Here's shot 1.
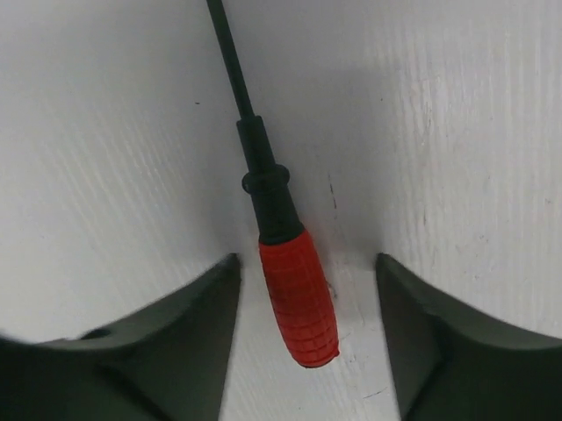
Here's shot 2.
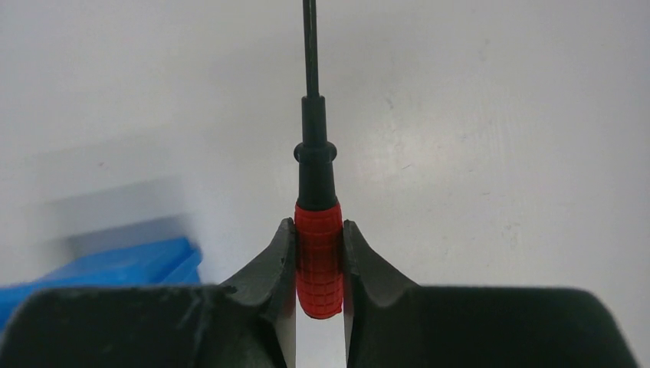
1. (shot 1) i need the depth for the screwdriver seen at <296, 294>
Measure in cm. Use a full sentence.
Seen from the camera, the screwdriver seen at <296, 294> lies at a depth of 13.9 cm.
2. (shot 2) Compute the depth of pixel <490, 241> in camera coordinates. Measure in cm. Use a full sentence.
The z-distance from the camera to pixel <490, 241> is 36.5 cm.
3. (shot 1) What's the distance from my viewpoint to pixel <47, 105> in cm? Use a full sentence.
In camera coordinates, pixel <47, 105> has a depth of 13.4 cm.
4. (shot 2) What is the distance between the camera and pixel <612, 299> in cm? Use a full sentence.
The picture puts pixel <612, 299> at a depth of 37.2 cm.
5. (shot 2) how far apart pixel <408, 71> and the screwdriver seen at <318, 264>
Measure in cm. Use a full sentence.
Pixel <408, 71> and the screwdriver seen at <318, 264> are 26.6 cm apart.
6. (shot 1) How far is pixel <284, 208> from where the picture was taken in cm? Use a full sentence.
The camera is separated from pixel <284, 208> by 13.4 cm.
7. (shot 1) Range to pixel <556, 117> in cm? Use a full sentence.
The z-distance from the camera to pixel <556, 117> is 12.1 cm.
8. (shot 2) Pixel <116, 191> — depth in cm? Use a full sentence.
By my estimate, pixel <116, 191> is 36.8 cm from the camera.
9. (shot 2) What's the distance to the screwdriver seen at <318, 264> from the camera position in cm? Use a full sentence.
The range from the camera to the screwdriver seen at <318, 264> is 13.1 cm.
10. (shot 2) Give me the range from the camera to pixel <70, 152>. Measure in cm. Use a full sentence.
The picture puts pixel <70, 152> at a depth of 36.2 cm.
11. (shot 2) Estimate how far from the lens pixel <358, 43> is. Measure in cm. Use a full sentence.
Pixel <358, 43> lies at roughly 33.1 cm from the camera.
